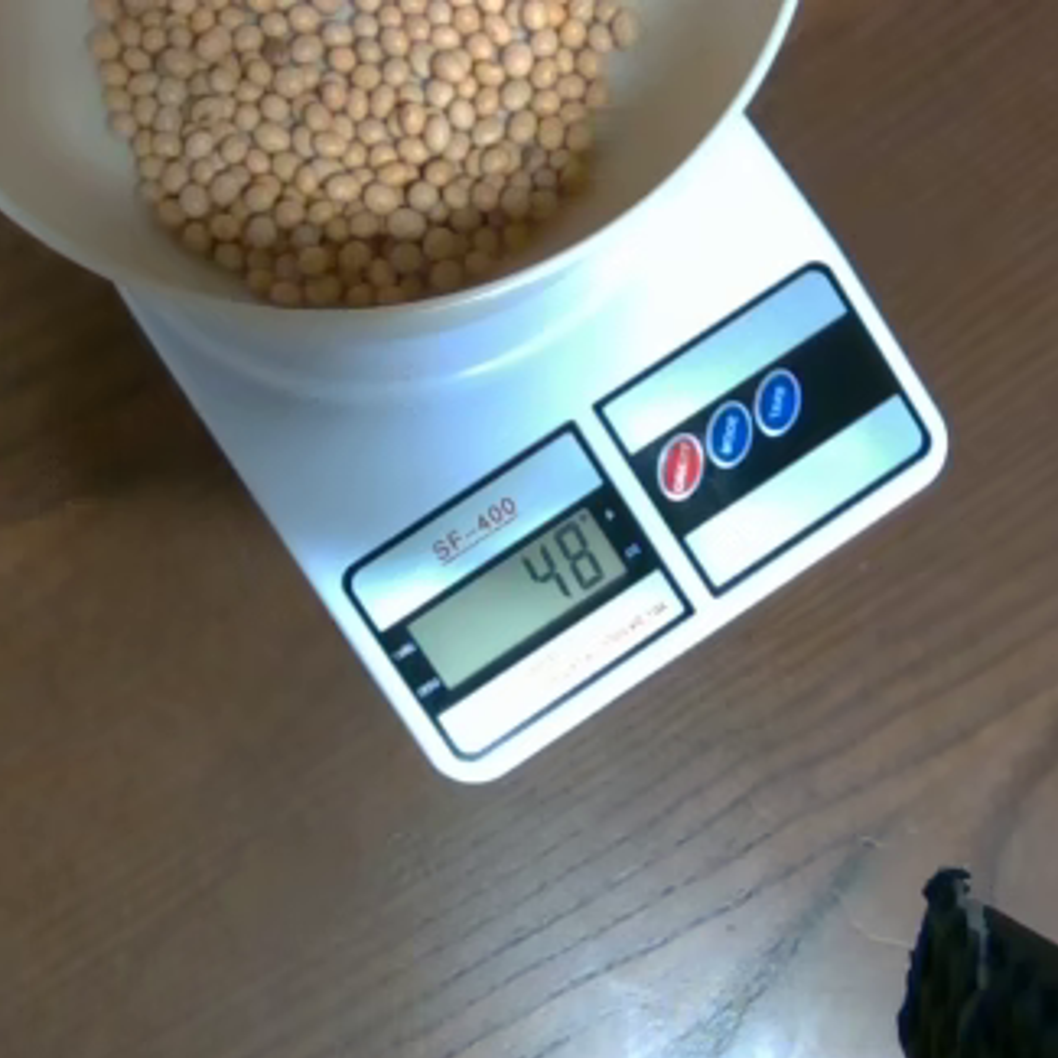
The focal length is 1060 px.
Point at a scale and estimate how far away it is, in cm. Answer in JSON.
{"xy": [623, 450], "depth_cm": 25.4}
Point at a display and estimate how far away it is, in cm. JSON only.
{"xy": [558, 571], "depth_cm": 25.3}
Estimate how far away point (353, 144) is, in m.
0.23
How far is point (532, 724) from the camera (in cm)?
25.3
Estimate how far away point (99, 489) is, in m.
0.27
